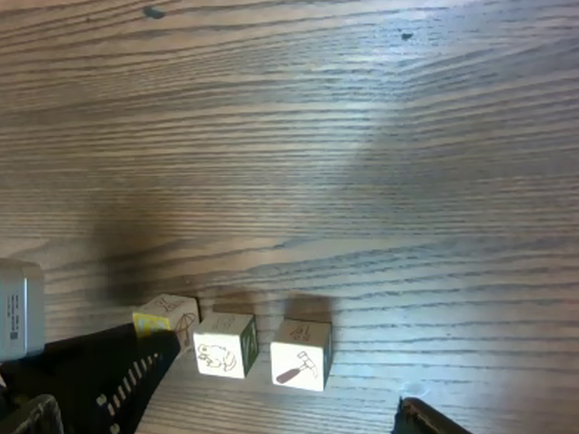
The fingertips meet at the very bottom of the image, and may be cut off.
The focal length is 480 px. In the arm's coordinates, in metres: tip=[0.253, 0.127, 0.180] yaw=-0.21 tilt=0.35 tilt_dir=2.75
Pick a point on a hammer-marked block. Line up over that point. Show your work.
Hammer-marked block: pixel (303, 357)
Where the gripper would land: (344, 195)
Gap right in the image ≈ -0.011 m
Gap up in the image ≈ -0.088 m
Image right, in the arm's axes = (cos(yaw), sin(yaw)) = (cos(-0.21), sin(-0.21)) = (0.978, -0.208)
Image up, in the arm's axes = (-sin(yaw), cos(yaw)) = (0.208, 0.978)
Move = gap right · image right + gap up · image up = -0.011 · (0.978, -0.208) + (-0.088) · (0.208, 0.978) = (-0.029, -0.084) m
New position = tip + move = (0.253, 0.127) + (-0.029, -0.084) = (0.224, 0.043) m
Distance to move = √((-0.029)² + (-0.084)²) = 0.089 m
Already lined up (within 0.02 m)? 0.089 ≥ 0.02, so no
